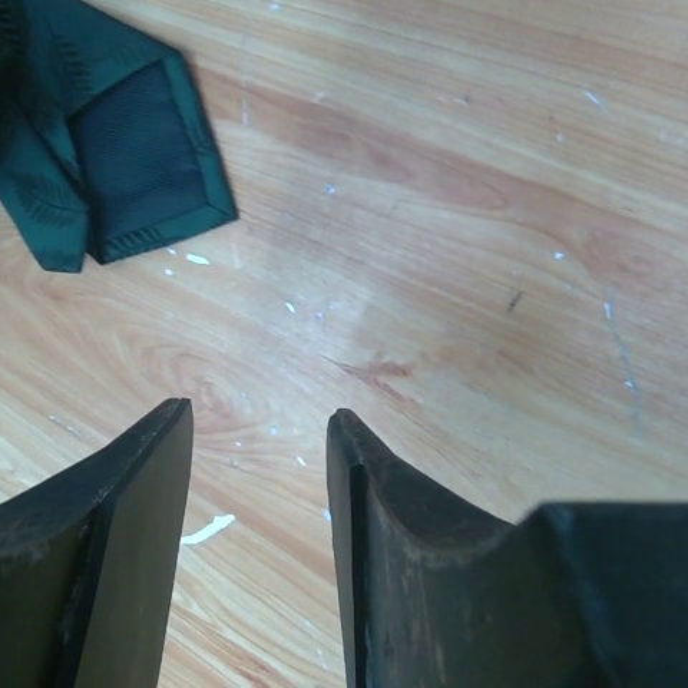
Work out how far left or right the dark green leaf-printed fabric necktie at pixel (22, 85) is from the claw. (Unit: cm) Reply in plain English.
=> It's 8.8cm to the left.
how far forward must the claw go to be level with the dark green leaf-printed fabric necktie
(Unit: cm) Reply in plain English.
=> The dark green leaf-printed fabric necktie: 13.0cm.
